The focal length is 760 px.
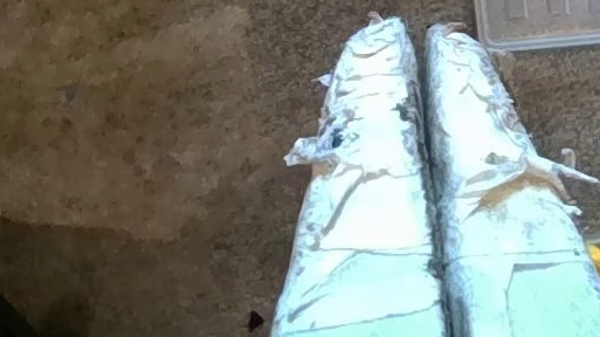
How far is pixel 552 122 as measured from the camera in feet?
1.908

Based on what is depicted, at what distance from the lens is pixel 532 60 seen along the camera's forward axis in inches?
22.88

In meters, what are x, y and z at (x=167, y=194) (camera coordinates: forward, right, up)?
(0.605, -0.103, -0.019)

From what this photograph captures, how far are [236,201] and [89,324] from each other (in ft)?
0.488

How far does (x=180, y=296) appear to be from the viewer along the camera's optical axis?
0.606 m

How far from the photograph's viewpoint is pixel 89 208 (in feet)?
1.999

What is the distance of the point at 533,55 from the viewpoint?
58.1 centimetres

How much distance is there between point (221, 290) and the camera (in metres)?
0.604

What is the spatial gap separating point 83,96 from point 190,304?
7.26 inches

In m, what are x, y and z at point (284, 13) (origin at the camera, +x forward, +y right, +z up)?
(0.593, -0.012, 0.124)

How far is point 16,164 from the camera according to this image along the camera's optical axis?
61.2 cm

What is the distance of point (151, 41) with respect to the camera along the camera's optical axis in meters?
0.602

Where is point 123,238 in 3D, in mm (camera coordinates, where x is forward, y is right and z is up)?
(608, -137, -53)

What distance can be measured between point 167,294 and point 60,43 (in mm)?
216

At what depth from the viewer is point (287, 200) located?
0.600m
